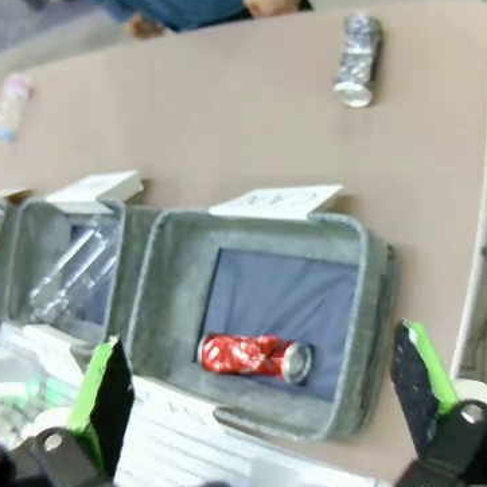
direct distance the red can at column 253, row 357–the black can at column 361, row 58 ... 39 cm
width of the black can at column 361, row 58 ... 4 cm
